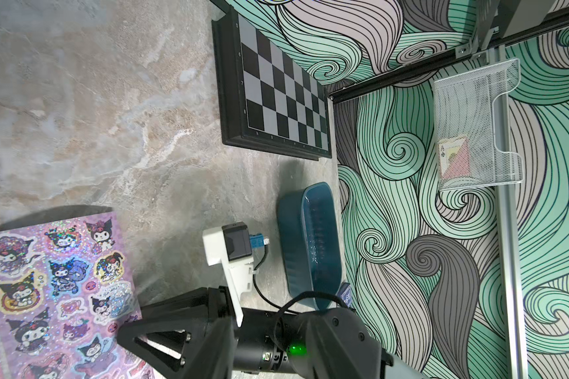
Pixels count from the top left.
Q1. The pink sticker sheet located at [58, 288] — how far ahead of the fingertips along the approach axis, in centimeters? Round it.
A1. 7 centimeters.

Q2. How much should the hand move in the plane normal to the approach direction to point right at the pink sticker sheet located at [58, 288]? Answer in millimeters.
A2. It's 177 millimeters left and 56 millimeters down in the gripper's frame.

